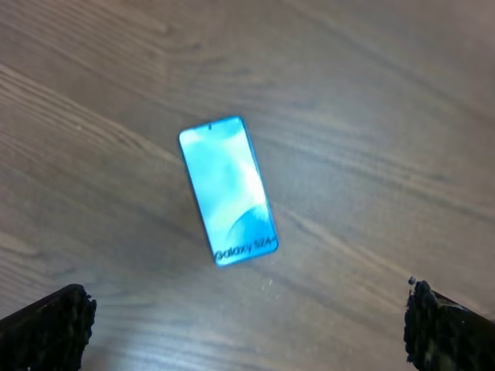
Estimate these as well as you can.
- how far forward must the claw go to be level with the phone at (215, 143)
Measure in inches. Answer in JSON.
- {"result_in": 11.1}
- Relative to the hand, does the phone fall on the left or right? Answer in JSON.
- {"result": "left"}
